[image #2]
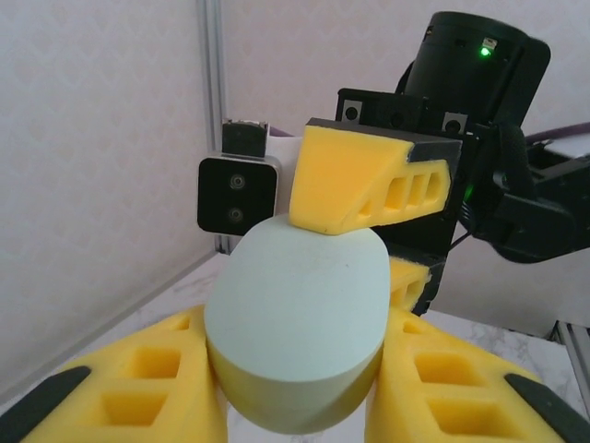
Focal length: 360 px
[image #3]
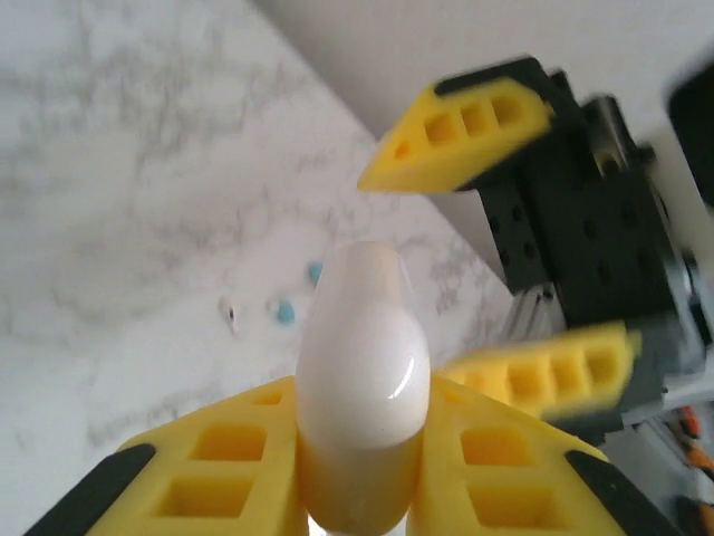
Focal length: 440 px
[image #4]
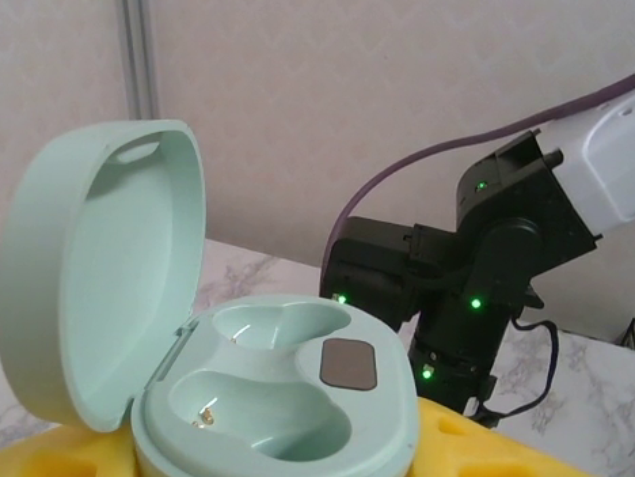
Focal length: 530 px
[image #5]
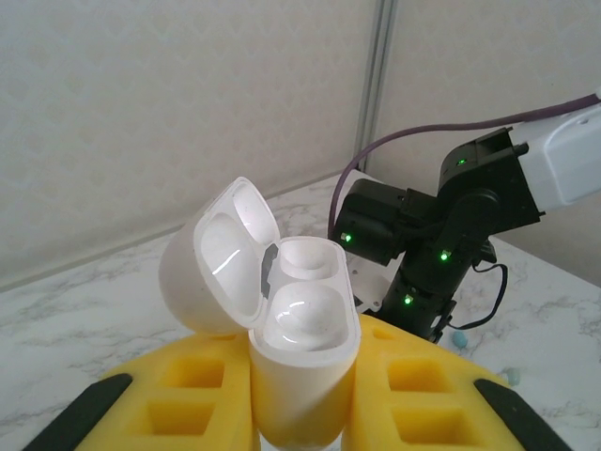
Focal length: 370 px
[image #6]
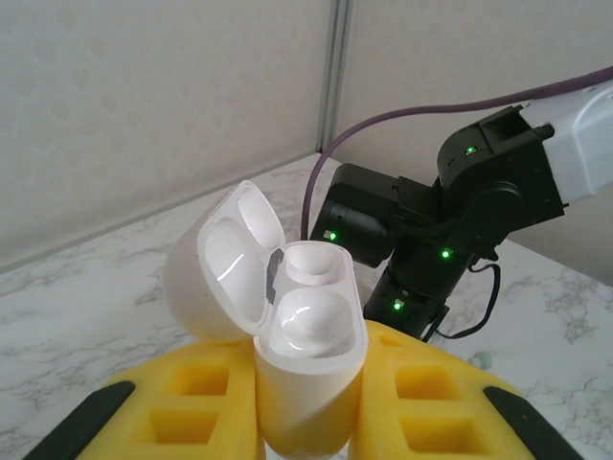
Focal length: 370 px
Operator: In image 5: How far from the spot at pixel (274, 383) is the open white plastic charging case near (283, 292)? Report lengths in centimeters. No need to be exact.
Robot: 2 centimeters
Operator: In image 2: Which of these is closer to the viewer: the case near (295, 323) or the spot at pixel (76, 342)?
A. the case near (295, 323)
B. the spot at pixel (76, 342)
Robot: A. the case near (295, 323)
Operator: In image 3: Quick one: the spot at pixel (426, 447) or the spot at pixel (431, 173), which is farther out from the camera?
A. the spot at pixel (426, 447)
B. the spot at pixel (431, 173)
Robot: B. the spot at pixel (431, 173)
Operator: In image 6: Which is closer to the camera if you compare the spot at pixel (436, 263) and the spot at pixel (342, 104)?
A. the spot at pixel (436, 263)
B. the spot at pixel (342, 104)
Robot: A. the spot at pixel (436, 263)
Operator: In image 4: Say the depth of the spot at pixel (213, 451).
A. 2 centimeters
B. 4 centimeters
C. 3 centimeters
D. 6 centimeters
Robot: D. 6 centimeters
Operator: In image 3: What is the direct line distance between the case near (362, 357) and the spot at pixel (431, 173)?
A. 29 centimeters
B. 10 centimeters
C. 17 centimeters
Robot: B. 10 centimeters
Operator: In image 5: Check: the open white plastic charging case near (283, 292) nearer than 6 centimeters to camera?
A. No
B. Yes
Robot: A. No
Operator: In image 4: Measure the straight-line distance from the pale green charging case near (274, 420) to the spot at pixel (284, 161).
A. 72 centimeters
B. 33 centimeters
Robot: A. 72 centimeters
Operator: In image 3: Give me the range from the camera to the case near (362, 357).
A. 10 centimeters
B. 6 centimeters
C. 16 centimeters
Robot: B. 6 centimeters
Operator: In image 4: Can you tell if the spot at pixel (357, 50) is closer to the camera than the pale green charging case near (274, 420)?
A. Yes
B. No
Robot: B. No
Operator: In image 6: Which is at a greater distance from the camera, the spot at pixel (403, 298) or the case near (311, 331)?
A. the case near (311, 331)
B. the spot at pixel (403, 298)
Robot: B. the spot at pixel (403, 298)
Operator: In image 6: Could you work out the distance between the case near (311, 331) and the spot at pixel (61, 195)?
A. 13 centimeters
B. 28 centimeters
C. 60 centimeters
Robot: C. 60 centimeters
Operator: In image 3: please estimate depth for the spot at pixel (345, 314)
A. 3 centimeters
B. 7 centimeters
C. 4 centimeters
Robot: B. 7 centimeters
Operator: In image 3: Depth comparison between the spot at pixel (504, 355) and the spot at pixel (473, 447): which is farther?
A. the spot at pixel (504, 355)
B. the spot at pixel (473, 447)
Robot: A. the spot at pixel (504, 355)
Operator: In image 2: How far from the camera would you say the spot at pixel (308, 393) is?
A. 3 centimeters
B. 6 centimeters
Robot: B. 6 centimeters
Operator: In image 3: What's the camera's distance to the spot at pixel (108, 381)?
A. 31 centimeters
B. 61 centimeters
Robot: A. 31 centimeters
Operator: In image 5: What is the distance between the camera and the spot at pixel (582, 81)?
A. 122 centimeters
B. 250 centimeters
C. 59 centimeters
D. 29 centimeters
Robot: C. 59 centimeters
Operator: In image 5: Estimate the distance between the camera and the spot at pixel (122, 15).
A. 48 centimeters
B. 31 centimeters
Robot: A. 48 centimeters
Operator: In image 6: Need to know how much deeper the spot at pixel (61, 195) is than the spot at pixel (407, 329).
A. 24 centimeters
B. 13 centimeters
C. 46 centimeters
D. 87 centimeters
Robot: A. 24 centimeters
